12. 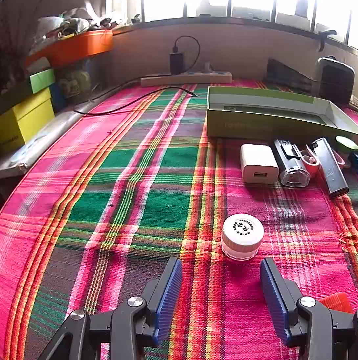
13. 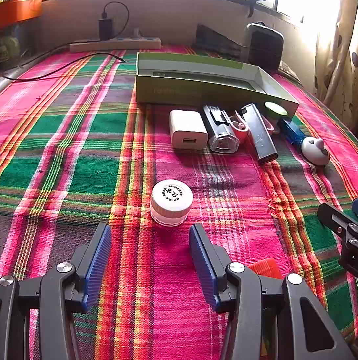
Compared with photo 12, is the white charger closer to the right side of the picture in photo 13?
no
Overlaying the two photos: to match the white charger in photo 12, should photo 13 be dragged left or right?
right
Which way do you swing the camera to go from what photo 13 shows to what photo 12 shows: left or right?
left
